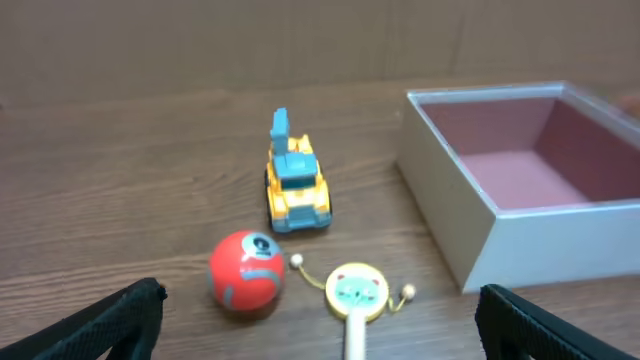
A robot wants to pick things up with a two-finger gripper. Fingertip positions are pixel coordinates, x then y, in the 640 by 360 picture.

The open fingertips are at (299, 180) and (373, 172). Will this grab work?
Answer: No

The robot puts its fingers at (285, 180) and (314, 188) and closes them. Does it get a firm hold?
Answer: No

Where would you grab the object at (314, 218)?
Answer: [[257, 197], [338, 191]]

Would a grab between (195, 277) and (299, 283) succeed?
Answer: Yes

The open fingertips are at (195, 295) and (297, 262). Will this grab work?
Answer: Yes

